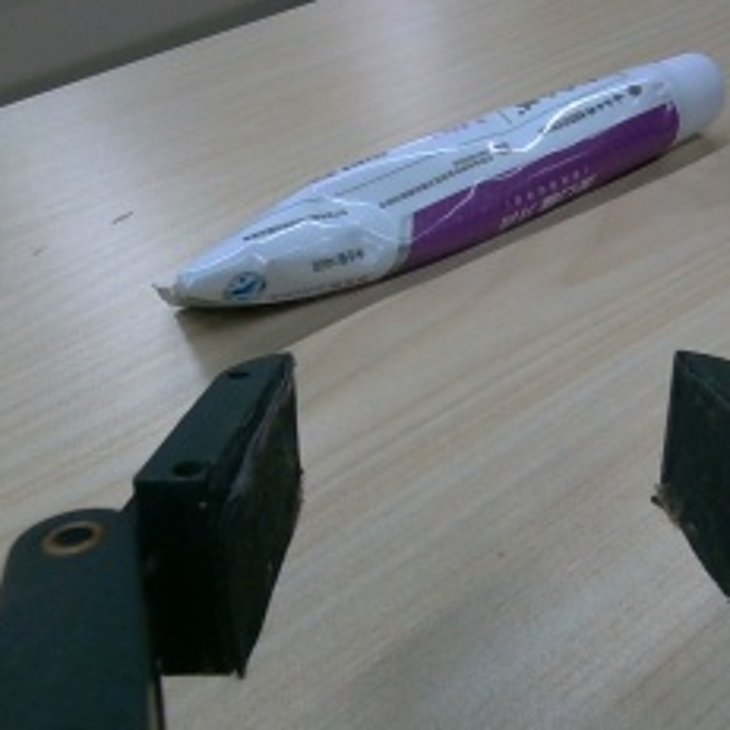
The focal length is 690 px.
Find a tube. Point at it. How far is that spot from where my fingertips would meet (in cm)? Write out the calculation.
Where the fingertips would meet: at (488, 396), depth: about 11.4 cm
Tube: at (456, 184), depth: about 20.6 cm
Forward = object depth - fingertip depth = 20.6 - 11.4 = 9.2 cm
Right of the fingertips: about -0.2 cm
Down from the fingertips: about -5.7 cm
Distance = sqrt(forward^2 + right^2 + down^2) = sqrt(9.2^2 + (-0.2)^2 + (-5.7)^2) = 10.8 cm
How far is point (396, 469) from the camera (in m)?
0.157
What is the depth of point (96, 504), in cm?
16.1
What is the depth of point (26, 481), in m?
0.168
